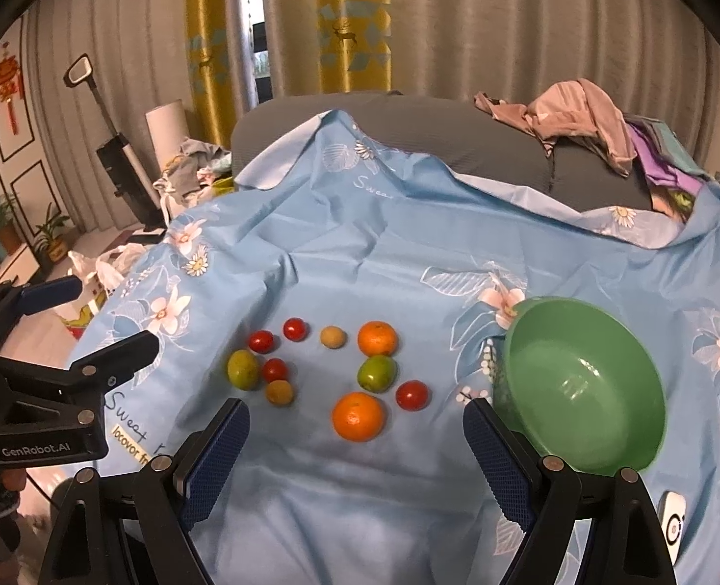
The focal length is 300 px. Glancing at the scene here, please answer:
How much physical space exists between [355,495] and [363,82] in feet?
3.645

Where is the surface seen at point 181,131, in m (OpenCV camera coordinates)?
(-0.701, -0.663, 0.928)

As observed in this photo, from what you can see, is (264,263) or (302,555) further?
(264,263)

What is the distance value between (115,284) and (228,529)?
638 millimetres

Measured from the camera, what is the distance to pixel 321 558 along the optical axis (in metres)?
0.169

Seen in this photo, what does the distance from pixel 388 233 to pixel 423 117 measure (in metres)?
0.302

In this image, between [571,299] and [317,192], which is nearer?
[571,299]

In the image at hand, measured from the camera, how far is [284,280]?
407 mm

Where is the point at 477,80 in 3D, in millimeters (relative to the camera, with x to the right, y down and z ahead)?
(387, -712, 765)

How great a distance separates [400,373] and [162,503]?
0.280m

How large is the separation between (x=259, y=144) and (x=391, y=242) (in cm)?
44.8

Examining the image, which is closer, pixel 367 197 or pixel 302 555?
pixel 302 555

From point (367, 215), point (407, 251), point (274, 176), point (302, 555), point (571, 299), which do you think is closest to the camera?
point (302, 555)

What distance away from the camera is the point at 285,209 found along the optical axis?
1.853 feet

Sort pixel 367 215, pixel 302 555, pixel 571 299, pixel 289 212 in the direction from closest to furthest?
1. pixel 302 555
2. pixel 571 299
3. pixel 367 215
4. pixel 289 212

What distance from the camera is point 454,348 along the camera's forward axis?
1.079ft

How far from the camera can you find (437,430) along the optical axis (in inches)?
9.82

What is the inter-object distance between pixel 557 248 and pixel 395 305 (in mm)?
350

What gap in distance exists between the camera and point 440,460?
0.220 m

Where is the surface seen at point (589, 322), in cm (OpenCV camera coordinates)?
(26.3, 2.8, 27.2)

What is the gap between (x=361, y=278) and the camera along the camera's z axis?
40.4 centimetres

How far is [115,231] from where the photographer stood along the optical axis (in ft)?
4.840

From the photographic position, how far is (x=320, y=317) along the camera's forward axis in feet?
1.221
